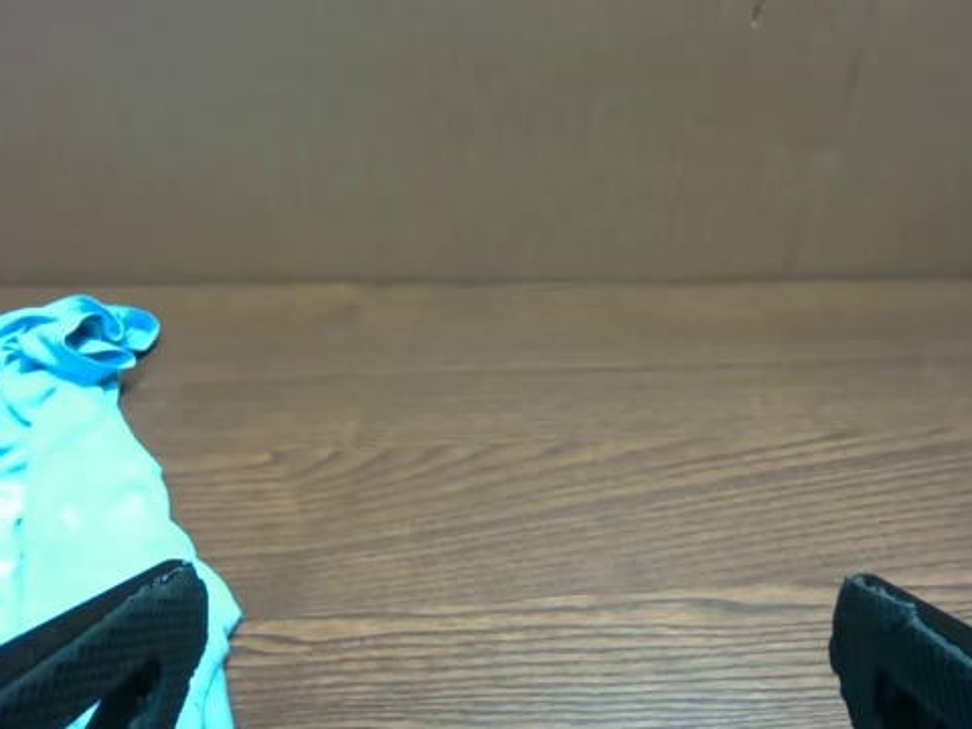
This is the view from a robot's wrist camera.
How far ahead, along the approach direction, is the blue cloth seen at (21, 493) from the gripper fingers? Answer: Close to 7.9 inches.
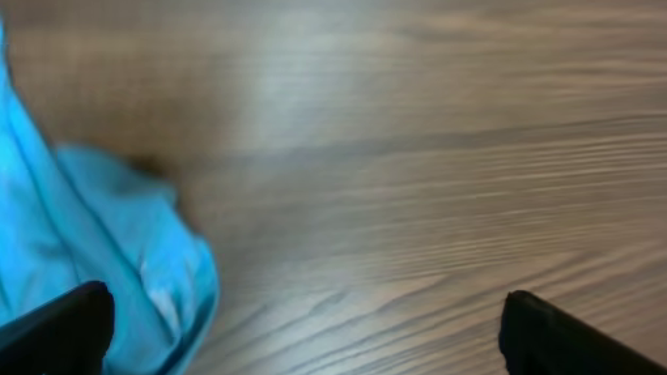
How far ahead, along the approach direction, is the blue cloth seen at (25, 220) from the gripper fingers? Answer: Close to 4.4 inches.
